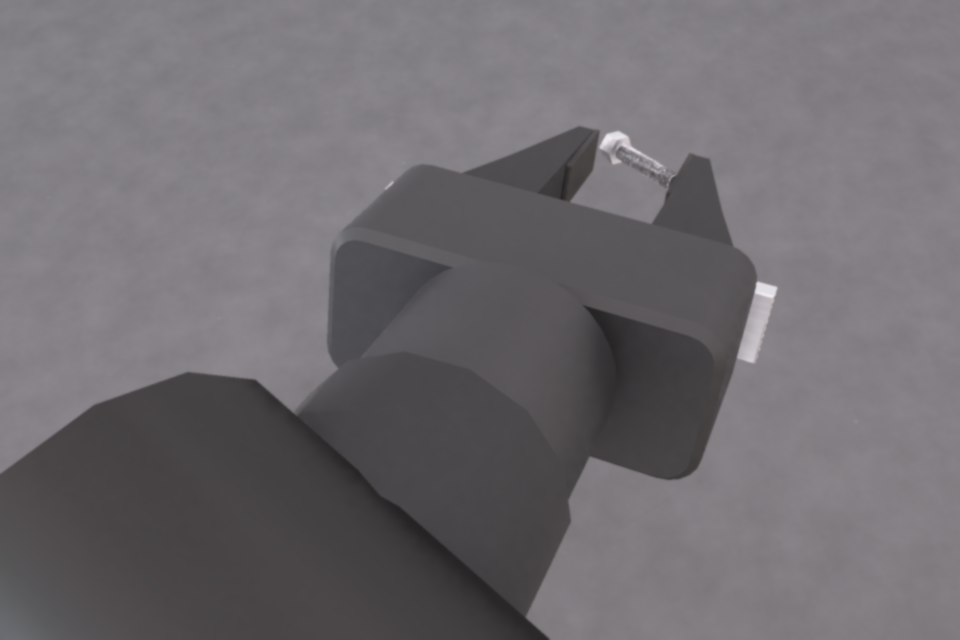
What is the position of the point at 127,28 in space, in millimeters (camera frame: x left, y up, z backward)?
(636, 526, -2134)

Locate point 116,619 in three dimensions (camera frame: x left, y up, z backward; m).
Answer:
(0.053, -0.043, -0.171)

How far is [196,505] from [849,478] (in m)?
1.42

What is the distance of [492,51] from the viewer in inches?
80.74

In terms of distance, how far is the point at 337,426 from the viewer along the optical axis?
0.728ft

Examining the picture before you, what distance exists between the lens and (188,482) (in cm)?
18.5

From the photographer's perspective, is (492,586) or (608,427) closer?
(492,586)

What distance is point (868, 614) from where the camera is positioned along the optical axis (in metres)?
1.39

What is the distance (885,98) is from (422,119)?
2.490 ft

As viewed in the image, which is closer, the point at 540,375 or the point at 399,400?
the point at 399,400

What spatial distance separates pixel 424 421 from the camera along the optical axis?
224mm

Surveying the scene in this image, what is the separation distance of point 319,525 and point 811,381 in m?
1.49

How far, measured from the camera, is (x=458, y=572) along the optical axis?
7.61 inches

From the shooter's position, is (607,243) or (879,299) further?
(879,299)

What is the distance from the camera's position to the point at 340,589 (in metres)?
0.17

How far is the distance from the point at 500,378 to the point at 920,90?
6.181 feet

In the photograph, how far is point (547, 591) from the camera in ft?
4.66
